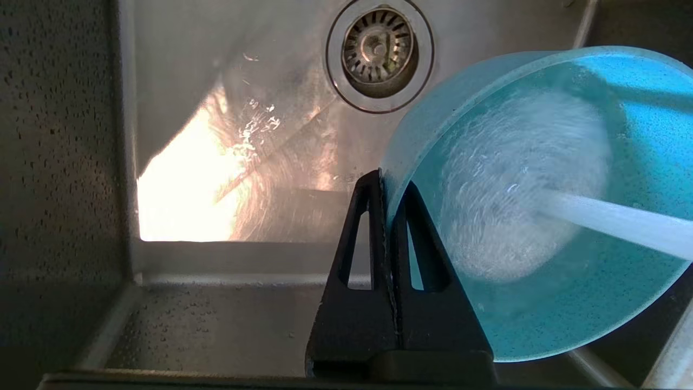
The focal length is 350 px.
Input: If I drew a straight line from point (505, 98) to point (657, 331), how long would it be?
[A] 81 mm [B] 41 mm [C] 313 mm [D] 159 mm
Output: C
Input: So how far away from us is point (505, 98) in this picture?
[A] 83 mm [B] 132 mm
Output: B
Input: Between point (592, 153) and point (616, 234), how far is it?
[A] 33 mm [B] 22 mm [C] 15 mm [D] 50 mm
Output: A
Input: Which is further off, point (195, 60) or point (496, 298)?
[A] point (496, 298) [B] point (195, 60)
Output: B
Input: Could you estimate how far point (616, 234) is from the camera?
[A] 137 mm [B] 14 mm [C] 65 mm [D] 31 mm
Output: A
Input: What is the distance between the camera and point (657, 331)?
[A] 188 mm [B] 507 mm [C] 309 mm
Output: C
